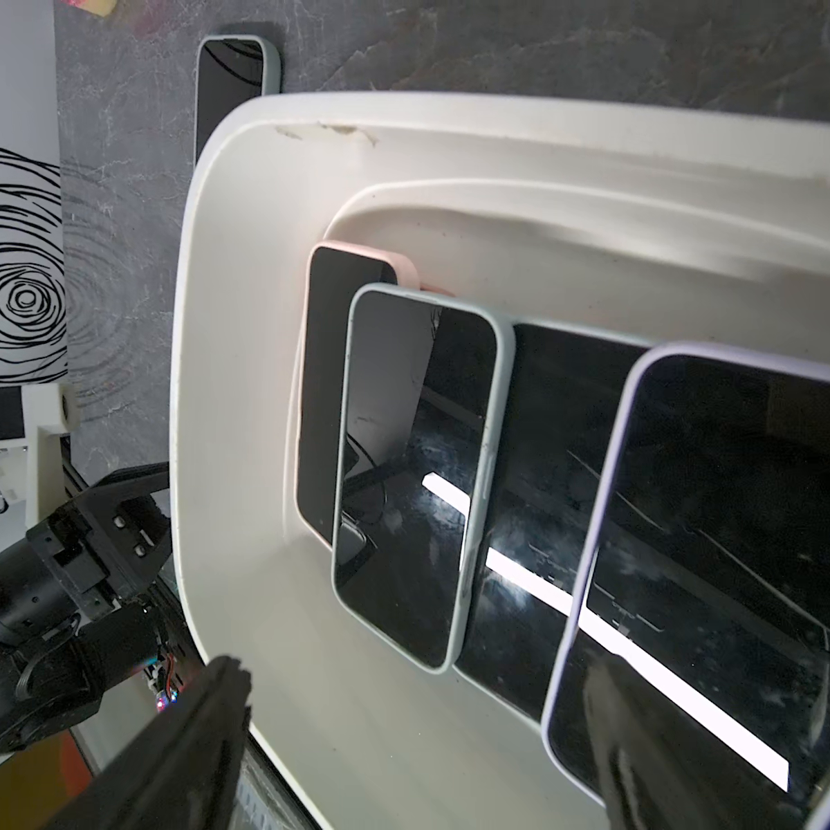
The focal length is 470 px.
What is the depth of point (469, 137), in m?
0.12
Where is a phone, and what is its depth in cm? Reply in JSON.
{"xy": [429, 361], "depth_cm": 17.6}
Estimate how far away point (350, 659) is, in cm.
28.1
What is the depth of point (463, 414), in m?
0.17
